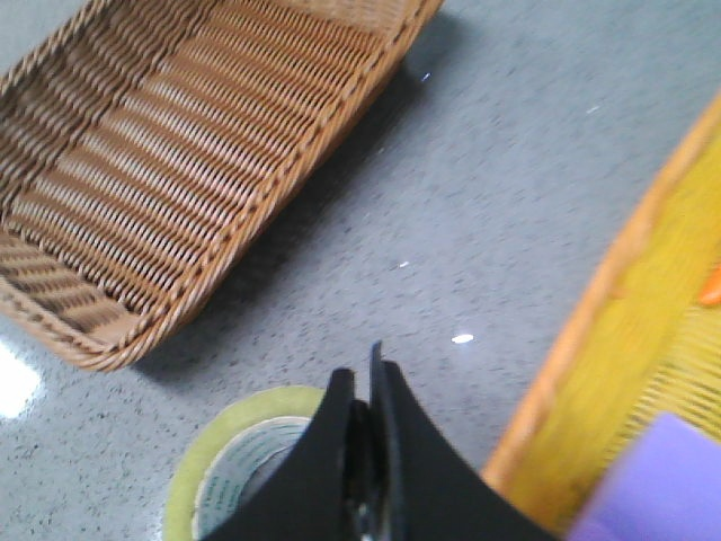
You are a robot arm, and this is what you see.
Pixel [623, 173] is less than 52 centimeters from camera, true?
yes
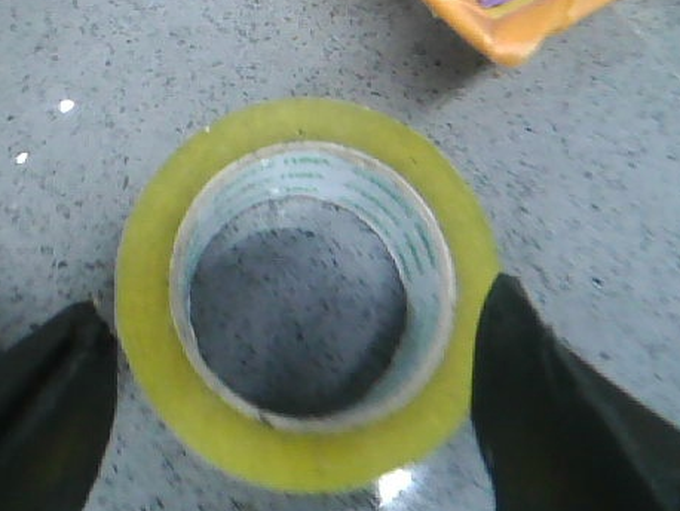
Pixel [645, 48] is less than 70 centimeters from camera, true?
yes
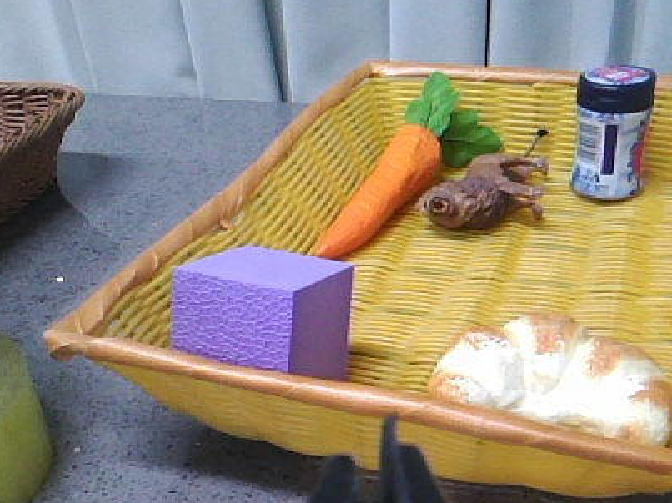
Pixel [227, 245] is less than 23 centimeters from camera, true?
no
